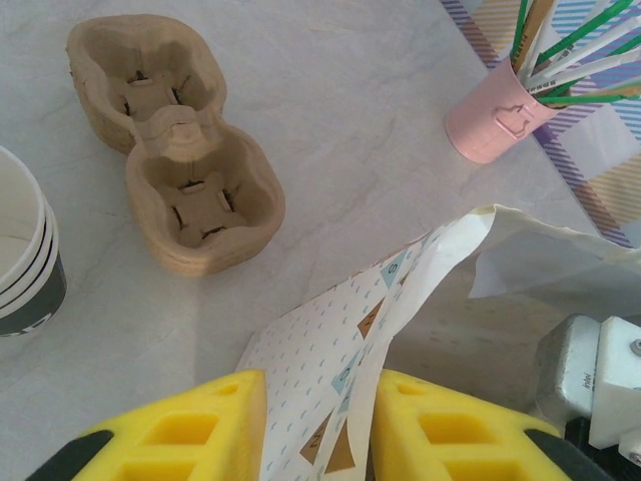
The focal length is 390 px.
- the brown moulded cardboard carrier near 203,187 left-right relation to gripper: Left
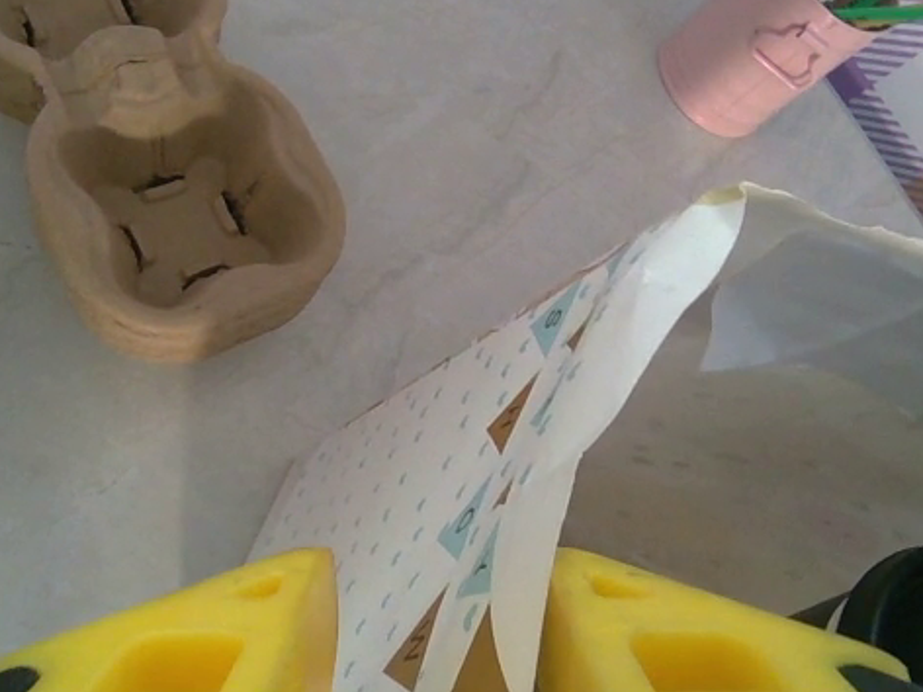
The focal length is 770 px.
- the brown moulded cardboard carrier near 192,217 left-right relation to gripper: Left
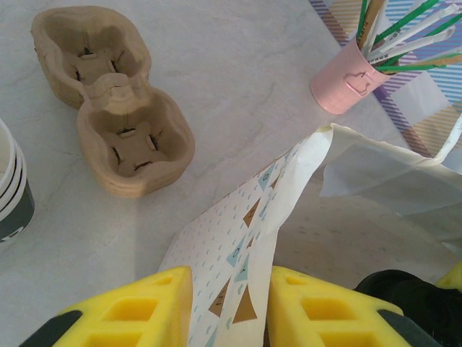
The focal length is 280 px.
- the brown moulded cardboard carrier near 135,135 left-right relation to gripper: Left
